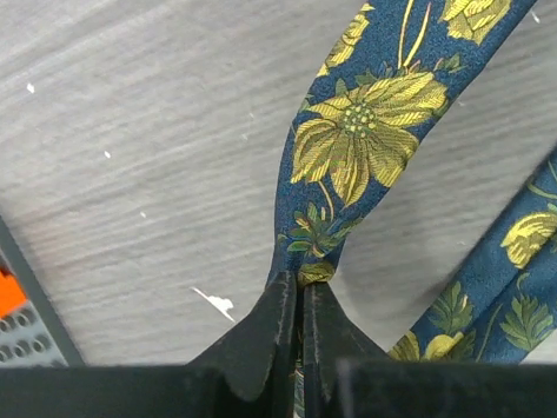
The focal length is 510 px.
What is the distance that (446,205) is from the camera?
0.595 feet

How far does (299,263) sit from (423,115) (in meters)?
0.053

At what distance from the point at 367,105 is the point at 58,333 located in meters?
0.216

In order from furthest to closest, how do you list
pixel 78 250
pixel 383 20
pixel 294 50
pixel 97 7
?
pixel 78 250, pixel 97 7, pixel 294 50, pixel 383 20

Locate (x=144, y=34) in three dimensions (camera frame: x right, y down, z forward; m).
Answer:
(-0.052, -0.068, 0.204)

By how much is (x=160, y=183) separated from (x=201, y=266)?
4.1 cm

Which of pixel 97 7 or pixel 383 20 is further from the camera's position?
pixel 97 7

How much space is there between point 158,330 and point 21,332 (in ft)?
0.265

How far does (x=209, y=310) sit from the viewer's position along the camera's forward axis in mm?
237

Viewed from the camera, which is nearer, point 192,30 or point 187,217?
point 192,30

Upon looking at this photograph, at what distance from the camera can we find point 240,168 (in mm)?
207

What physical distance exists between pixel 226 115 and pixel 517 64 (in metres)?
0.106

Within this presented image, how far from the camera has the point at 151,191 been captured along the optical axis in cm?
22.7

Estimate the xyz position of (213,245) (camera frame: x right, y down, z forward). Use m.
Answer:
(-0.028, 0.016, 0.224)

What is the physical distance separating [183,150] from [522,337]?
14.9 centimetres

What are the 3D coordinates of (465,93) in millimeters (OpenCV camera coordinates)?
(62, -38, 168)

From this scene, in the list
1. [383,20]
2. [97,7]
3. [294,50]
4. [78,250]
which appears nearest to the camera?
[383,20]

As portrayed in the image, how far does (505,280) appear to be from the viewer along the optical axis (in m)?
0.175

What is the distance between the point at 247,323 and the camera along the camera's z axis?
0.348 feet

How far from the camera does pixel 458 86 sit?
0.140 meters

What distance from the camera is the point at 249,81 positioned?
0.194 meters

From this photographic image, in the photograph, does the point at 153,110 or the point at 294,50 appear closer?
the point at 294,50

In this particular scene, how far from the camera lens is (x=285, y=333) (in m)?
0.099
